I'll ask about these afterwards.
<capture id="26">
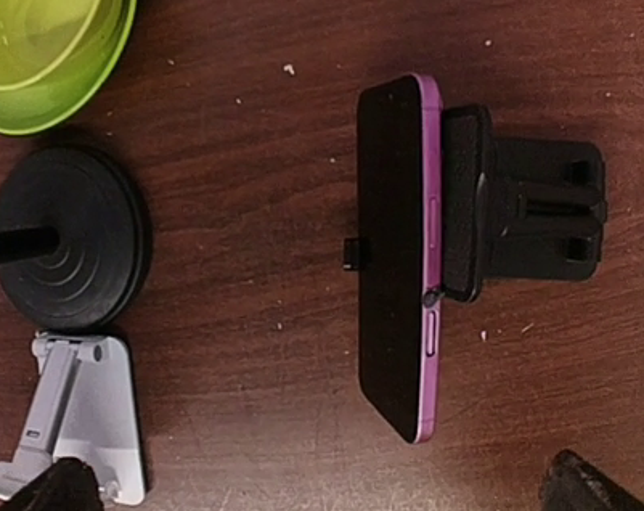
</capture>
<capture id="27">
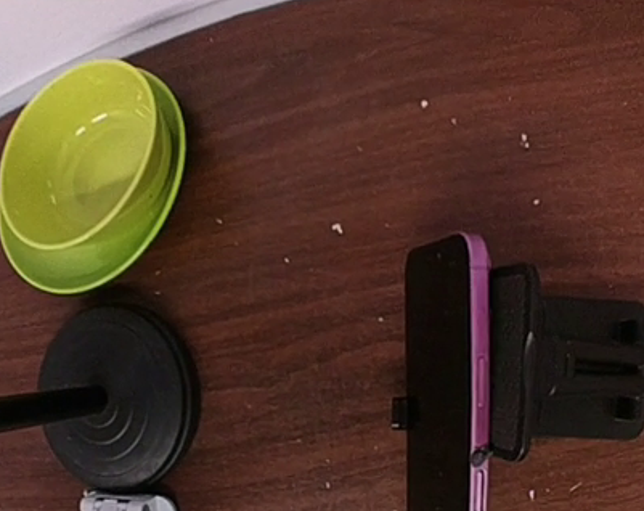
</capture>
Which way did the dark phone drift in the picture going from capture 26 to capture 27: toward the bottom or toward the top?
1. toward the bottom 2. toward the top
1
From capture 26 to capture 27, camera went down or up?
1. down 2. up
2
